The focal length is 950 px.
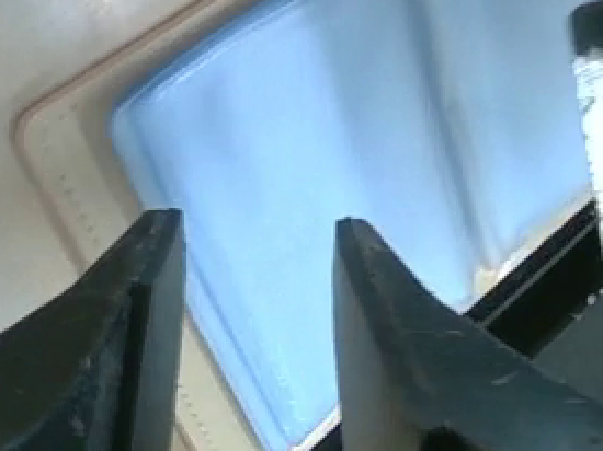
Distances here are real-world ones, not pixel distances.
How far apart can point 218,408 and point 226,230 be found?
0.046 meters

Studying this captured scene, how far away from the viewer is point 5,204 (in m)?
0.159

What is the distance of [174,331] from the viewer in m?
0.126

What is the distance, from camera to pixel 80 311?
10.1 cm

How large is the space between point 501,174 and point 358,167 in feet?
0.149

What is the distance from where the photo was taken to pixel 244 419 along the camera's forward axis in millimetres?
214

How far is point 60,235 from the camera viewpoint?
0.551ft

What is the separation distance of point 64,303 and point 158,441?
0.068 ft

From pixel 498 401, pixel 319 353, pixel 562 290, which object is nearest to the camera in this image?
pixel 498 401

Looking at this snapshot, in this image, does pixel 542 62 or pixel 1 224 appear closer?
pixel 1 224

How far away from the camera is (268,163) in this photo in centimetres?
18.0

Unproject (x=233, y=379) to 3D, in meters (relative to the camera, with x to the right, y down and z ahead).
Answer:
(-0.014, 0.031, 0.199)

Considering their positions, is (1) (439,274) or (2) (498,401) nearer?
(2) (498,401)

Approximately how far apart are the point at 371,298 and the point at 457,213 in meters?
0.121

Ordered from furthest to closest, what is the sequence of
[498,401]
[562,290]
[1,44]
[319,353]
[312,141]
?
[562,290] → [319,353] → [312,141] → [1,44] → [498,401]

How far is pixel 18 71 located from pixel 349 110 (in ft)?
0.221

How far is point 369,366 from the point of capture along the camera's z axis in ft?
0.311

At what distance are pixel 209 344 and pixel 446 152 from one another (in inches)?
2.68

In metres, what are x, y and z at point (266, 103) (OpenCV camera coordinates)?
(-0.007, -0.023, 0.174)

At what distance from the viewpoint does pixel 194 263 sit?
7.05 inches

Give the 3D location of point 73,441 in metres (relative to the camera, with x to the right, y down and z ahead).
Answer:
(-0.016, 0.015, 0.069)

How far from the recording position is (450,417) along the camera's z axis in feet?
0.244

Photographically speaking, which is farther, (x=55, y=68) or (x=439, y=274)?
(x=439, y=274)
